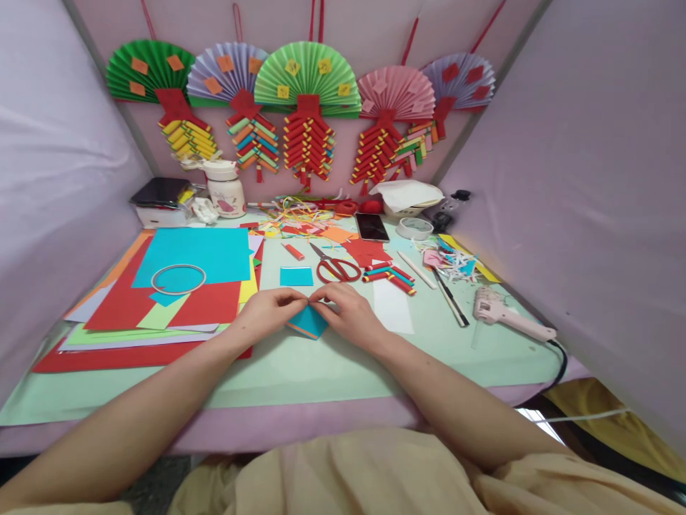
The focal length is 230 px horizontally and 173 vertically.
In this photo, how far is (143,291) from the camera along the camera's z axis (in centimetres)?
34.4

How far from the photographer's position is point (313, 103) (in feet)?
1.419

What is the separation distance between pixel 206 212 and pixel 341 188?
37.3 centimetres

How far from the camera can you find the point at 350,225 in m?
0.630

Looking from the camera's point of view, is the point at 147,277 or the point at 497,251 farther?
the point at 497,251

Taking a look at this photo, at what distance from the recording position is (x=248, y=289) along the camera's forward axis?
0.390 metres

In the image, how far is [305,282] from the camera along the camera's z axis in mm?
433

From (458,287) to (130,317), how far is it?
0.594m

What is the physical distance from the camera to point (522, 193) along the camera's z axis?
1.626 ft

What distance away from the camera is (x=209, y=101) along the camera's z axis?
0.404m

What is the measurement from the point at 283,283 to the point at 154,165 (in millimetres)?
497

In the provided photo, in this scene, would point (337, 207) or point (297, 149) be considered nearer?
point (297, 149)

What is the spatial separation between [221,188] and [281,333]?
45.2 centimetres

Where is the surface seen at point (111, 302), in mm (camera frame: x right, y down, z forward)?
(-368, 95, 318)

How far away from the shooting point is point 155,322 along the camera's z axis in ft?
1.020

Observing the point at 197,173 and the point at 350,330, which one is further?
the point at 197,173

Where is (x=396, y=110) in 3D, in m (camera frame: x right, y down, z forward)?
(0.110, -0.413, 0.507)

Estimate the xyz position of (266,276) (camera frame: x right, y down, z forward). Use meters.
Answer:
(-0.149, 0.048, 0.430)

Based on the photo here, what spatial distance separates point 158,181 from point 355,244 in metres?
0.546

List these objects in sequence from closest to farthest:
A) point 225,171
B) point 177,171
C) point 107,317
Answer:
point 107,317, point 225,171, point 177,171

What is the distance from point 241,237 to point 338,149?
37.8 cm

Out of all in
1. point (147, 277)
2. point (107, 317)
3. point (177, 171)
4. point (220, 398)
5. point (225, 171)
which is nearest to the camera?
point (220, 398)

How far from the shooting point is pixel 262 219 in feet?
1.938
